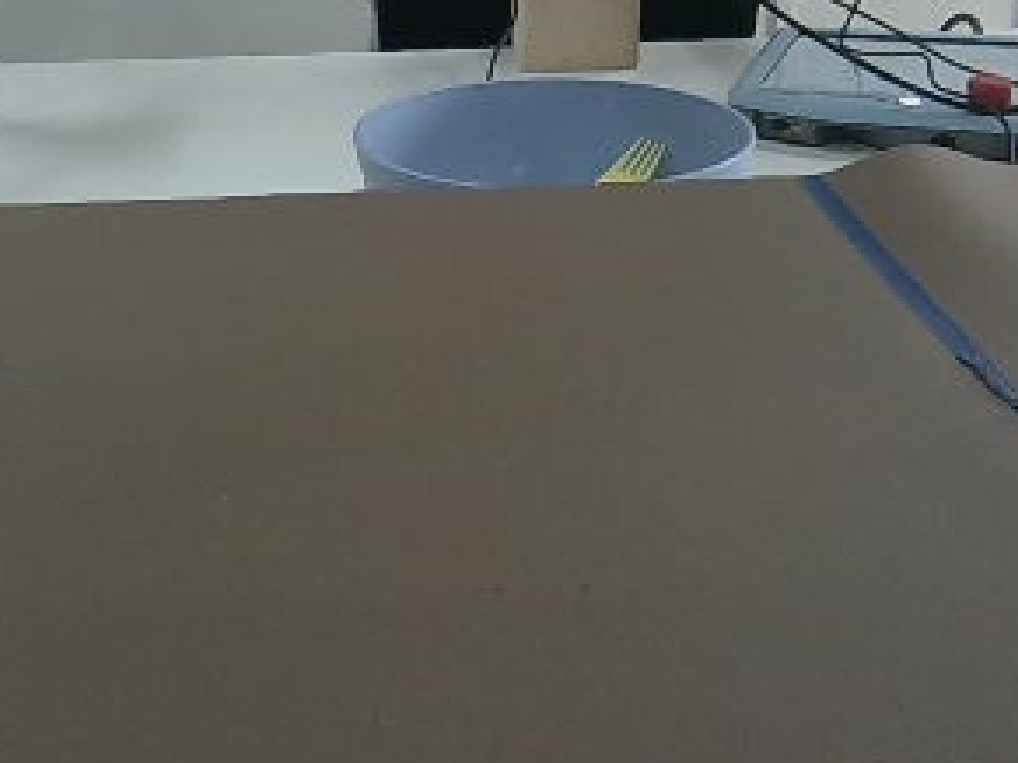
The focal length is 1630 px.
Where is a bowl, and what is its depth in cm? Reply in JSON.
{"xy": [495, 134], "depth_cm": 87.0}
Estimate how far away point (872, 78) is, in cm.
113.5
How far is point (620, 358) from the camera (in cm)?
53.0
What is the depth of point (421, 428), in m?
0.487
